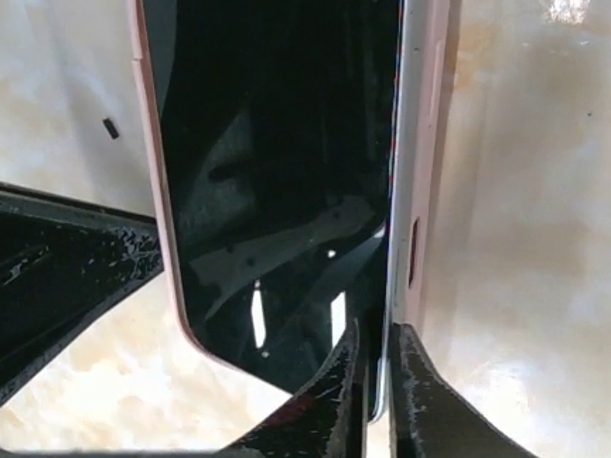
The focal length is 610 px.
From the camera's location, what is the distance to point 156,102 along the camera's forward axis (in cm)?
16.2

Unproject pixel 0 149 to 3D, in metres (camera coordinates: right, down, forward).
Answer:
(-0.099, -0.026, 0.218)

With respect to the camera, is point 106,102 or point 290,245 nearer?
point 290,245

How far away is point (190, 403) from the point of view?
0.227m

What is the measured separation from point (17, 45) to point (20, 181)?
47 millimetres

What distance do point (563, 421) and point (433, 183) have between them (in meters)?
0.073

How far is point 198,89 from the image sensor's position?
6.08 inches

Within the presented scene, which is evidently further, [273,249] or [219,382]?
[219,382]

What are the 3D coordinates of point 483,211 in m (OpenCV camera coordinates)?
(0.042, -0.004, 0.141)

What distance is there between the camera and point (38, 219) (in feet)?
0.516

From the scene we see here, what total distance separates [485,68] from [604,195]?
0.038 m

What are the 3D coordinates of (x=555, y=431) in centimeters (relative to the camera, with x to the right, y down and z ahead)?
(6.7, 5.5, 15.5)

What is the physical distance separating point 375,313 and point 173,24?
0.084 meters

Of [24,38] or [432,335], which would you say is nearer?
[432,335]

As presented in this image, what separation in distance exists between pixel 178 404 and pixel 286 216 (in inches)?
4.27

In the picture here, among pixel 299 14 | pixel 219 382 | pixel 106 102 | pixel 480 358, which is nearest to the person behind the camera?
pixel 299 14

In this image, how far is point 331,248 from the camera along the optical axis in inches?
6.01

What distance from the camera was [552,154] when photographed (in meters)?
0.128

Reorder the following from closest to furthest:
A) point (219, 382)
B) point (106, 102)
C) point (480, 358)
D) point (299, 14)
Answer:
point (299, 14) < point (480, 358) < point (106, 102) < point (219, 382)

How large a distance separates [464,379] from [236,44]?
0.104 metres

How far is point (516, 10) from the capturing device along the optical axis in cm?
12.1

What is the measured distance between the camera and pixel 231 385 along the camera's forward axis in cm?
21.2

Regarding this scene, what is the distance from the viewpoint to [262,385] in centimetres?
20.4
